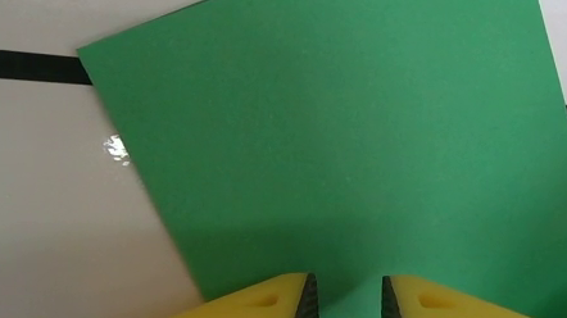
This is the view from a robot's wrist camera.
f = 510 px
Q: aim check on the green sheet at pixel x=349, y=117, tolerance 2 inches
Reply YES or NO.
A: YES.
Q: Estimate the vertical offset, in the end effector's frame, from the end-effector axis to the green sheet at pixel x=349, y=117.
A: Up 28 millimeters.
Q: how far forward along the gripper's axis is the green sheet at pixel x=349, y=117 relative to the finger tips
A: About 18 millimeters.
